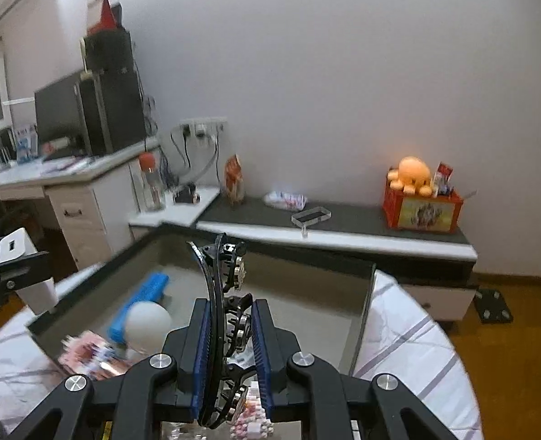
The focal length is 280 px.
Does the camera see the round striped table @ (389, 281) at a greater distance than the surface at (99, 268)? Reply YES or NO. I can't tell, because I don't see any round striped table.
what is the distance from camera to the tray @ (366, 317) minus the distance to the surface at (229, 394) 0.129 m
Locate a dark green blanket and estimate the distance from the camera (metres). I don't see any dark green blanket in this image.
